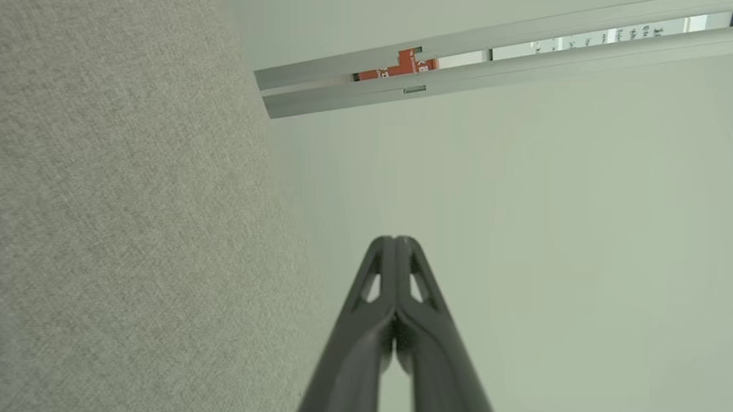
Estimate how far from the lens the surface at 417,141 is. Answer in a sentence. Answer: The surface at 417,141 appears at a camera distance of 68.4 centimeters.
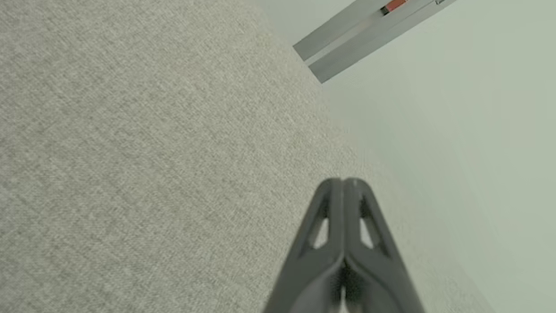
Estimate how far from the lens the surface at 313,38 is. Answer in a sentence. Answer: The surface at 313,38 appears at a camera distance of 69.6 centimeters.
